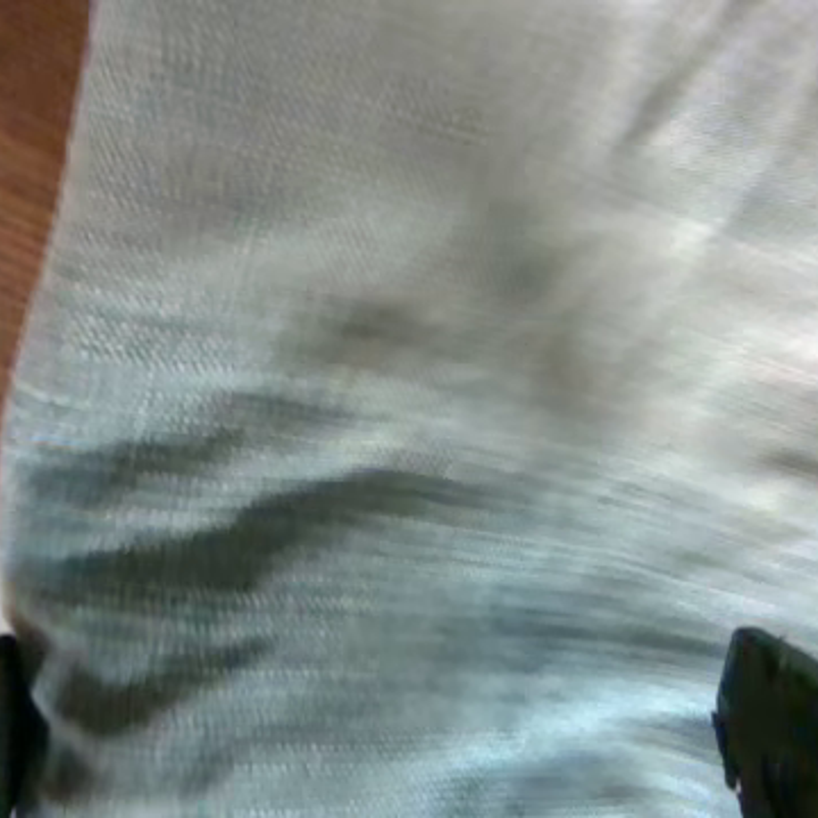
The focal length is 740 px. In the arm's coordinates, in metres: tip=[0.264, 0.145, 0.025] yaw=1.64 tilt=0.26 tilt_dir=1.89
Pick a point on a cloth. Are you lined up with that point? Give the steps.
Cloth: at (557, 364)
Where the gripper would land: (337, 563)
Offset right in the image ≈ 0.040 m
Offset up in the image ≈ 0.027 m
Image right, in the arm's axes = (cos(yaw), sin(yaw)) = (cos(1.64), sin(1.64)) = (-0.069, 0.998)
Image up, in the arm's axes = (-sin(yaw), cos(yaw)) = (-0.998, -0.069)
Move = offset right × image right + offset up × image up = 0.040 × (-0.069, 0.998) + 0.027 × (-0.998, -0.069) = (-0.030, 0.038) m
Goal = tip + move = (0.264, 0.145) + (-0.030, 0.038) = (0.234, 0.183) m
Length of the move = √((-0.030)² + 0.038²) = 0.048 m
Lined up (within 0.02 m)? 0.048 ≥ 0.02, so no
